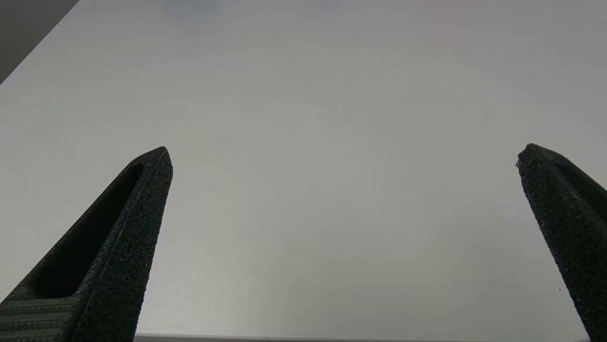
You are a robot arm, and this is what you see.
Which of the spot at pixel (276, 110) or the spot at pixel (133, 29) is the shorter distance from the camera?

spot at pixel (276, 110)

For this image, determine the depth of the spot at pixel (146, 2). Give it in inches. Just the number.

19.8

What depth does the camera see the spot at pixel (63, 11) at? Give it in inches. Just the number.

32.1

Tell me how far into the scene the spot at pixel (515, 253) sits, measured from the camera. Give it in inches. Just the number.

10.7

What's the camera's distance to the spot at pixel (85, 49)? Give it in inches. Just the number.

17.7

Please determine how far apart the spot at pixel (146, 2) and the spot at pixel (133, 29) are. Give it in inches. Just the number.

2.2

